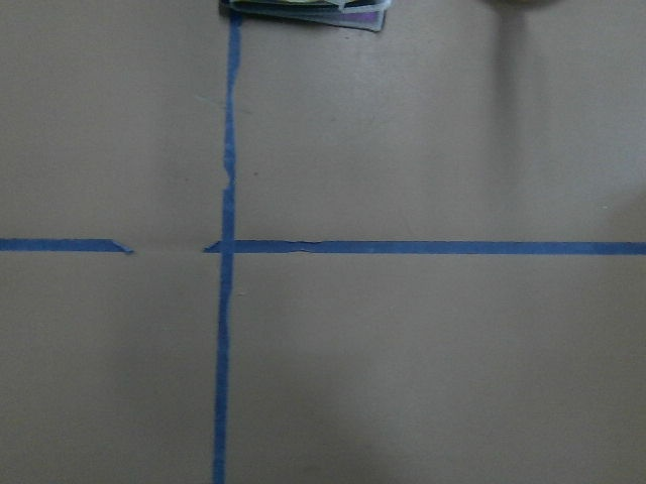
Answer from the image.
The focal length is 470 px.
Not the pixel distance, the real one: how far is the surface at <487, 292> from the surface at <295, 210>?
I'd say 6.4in.
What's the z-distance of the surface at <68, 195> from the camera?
It's about 14.5in away.
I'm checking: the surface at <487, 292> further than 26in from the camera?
no
